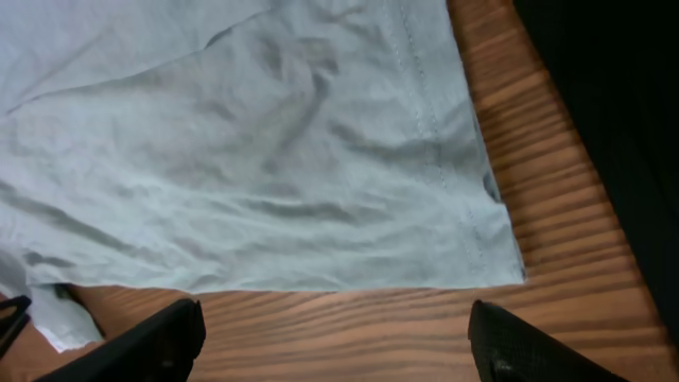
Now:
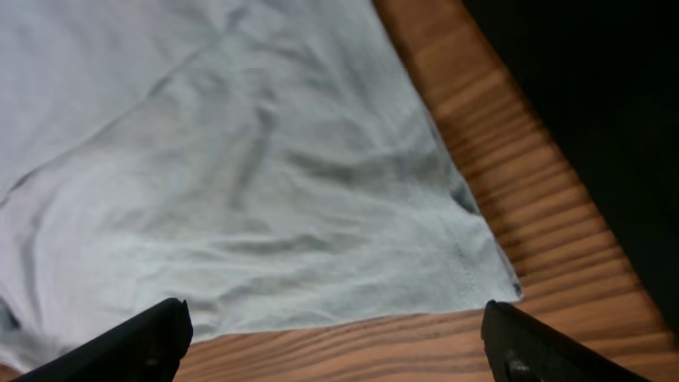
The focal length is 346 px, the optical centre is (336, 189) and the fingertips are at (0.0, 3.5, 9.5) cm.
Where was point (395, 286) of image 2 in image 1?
[408, 261]
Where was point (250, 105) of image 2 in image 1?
[308, 73]
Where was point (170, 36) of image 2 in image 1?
out of view
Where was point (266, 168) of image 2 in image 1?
[309, 135]
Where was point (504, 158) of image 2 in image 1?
[533, 154]
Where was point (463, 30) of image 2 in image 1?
[512, 32]
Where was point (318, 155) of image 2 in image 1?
[362, 131]
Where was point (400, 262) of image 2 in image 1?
[418, 238]
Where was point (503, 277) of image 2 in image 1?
[513, 261]
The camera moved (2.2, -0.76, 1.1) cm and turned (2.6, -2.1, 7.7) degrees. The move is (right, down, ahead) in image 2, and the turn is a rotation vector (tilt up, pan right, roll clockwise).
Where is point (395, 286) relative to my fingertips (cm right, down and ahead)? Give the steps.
In image 1: (408, 261)
Lens distortion: small
With the camera's turn undone = (408, 261) rotated by (-2.6, 2.1, -7.7) degrees = (432, 267)
Parallax in x = 432 - 395 = 37 px
Pixels from centre = 432 - 336 = 96 px
Depth = (focal length * move right - pixels from centre * move ahead) / parallax = (346 * 2.2 - 96 * 1.1) / 37 = (761.2 - 105.6) / 37 = 655.6 / 37 = 17.7 cm
Right of the camera = (x - centre x) * depth / focal length = (395 - 336) * 17.7 / 346 = 3.0 cm
Down from the camera = (y - centre y) * depth / focal length = (286 - 189) * 17.7 / 346 = 5.0 cm
From the fingertips = (right, down, depth) - fingertips = (3.0, 5.0, 17.7) - (0.0, 3.5, 9.5) = (3.0, 1.5, 8.2) cm
Is that point where the fingertips would close? no
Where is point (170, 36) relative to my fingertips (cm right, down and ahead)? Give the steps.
In image 1: out of view, so can't triangulate
Depth: about 14.5 cm
Right of the camera = (x - centre x) * depth / focal length = (170 - 336) * 14.5 / 346 = -7.0 cm
Down from the camera = (y - centre y) * depth / focal length = (36 - 189) * 14.5 / 346 = -6.4 cm
From the fingertips = (right, down, depth) - fingertips = (-7.0, -6.4, 14.5) - (0.0, 3.5, 9.5) = (-7.0, -9.9, 5.0) cm
Is that point where the fingertips would close? no
